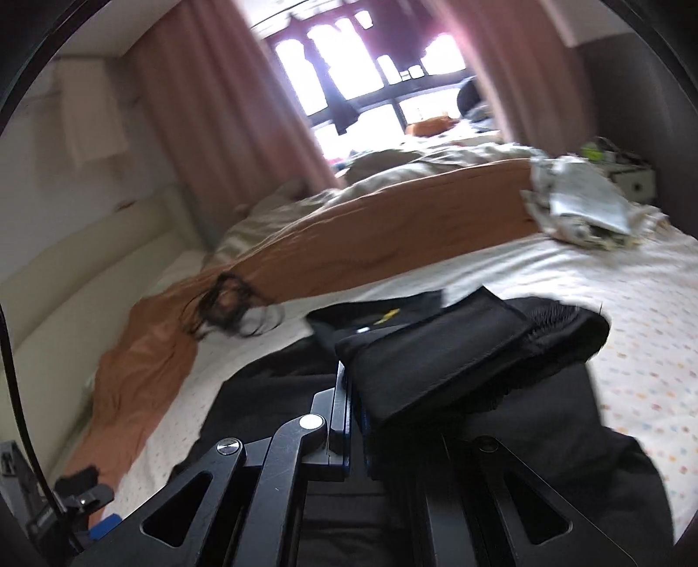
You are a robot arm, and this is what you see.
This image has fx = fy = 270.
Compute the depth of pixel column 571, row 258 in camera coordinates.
344 millimetres
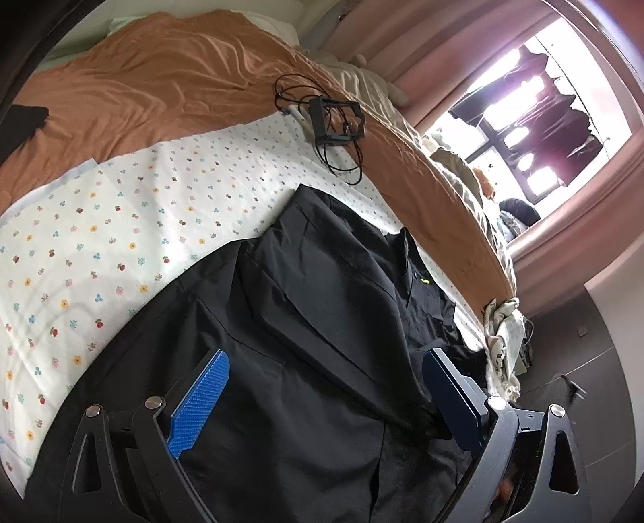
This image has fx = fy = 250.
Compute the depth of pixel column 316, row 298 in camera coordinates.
278 millimetres
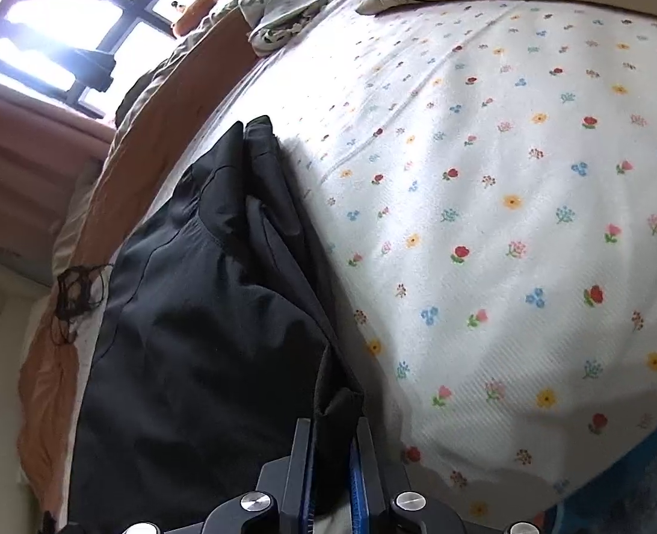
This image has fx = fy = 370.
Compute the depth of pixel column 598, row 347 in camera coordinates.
88 millimetres
